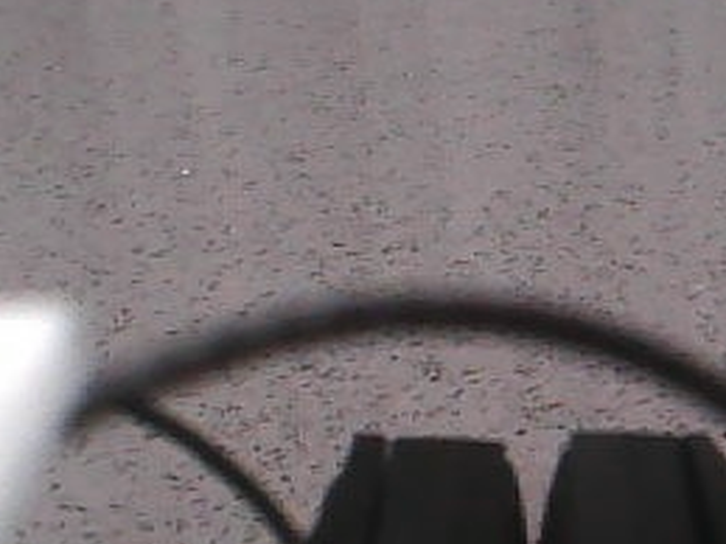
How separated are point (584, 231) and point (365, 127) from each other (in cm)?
10.7

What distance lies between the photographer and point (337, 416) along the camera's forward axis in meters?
0.289

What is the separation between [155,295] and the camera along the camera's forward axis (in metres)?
0.349

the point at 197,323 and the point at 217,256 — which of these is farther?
the point at 217,256

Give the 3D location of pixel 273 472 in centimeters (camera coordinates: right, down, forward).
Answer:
(-1.7, 3.9, 27.3)

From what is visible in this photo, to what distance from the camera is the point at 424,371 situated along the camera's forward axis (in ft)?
0.988

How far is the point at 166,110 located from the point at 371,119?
0.233ft

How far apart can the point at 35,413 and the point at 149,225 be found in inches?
9.28

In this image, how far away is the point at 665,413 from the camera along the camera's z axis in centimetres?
27.8

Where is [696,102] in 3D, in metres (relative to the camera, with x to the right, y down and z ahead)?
(0.109, -0.055, 0.439)

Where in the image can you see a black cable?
(480, 318)

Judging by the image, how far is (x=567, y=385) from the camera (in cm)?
29.1

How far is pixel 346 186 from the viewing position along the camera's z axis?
0.401 metres

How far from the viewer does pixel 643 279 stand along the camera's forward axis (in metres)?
0.332

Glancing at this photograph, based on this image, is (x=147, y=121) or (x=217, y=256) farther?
(x=147, y=121)

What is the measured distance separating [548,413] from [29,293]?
0.471 ft

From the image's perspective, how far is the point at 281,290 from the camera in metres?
0.345

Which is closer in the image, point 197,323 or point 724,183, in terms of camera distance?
point 197,323
